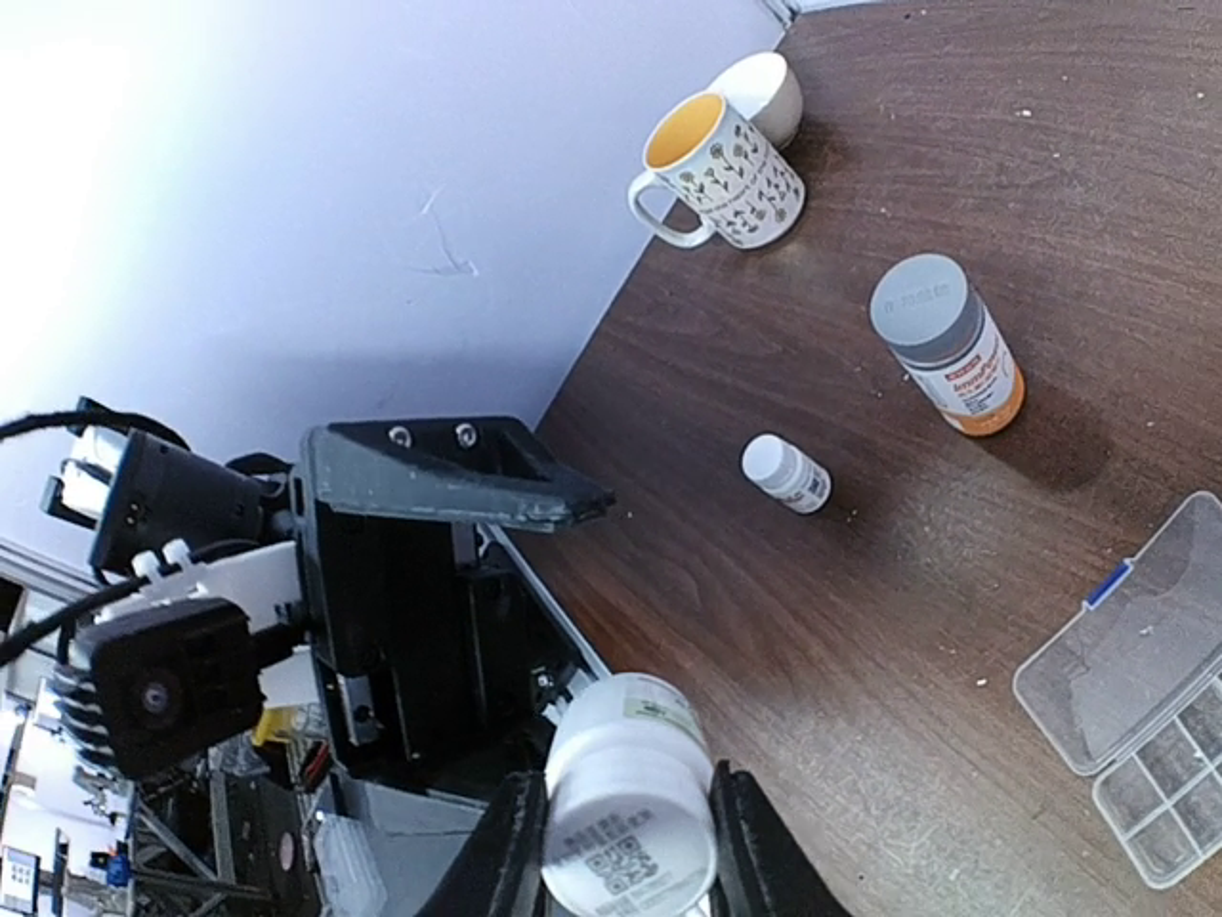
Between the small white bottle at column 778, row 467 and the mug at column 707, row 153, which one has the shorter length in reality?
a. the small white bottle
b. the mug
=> a
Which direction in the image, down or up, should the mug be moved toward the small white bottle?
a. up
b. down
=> b
